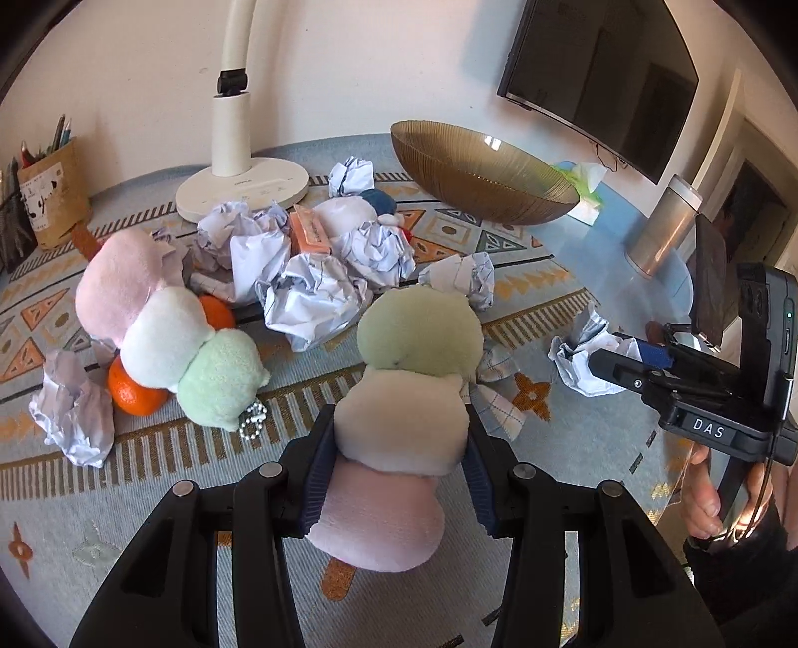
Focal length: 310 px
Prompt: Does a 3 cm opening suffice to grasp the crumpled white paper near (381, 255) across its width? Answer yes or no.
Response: No.

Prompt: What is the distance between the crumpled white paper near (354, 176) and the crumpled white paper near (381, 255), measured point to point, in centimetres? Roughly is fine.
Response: Approximately 14 cm.

